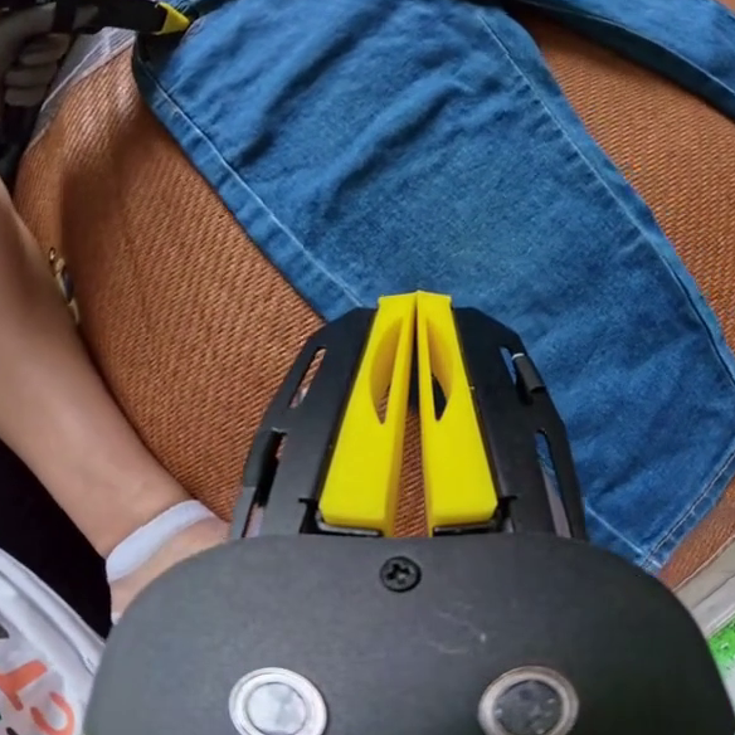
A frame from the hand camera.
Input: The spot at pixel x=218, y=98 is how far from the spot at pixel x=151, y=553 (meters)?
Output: 0.357 m
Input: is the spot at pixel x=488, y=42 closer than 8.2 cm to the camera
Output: No
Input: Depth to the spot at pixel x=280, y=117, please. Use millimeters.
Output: 223 mm
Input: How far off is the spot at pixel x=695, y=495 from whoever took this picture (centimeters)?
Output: 19.1 cm
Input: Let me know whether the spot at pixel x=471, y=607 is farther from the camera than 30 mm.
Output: Yes
